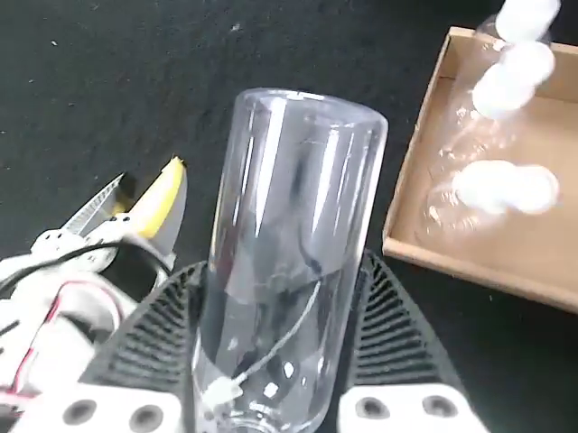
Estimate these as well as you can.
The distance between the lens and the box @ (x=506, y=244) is 28.0 cm.
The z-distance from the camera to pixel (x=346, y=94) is 33.4 cm.
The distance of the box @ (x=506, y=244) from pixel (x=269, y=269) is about 21.6 cm.
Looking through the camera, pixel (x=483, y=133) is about 29.8 cm away.
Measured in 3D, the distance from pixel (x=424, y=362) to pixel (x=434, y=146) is 23.1 cm.
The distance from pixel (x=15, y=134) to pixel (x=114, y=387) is 41.3 cm.
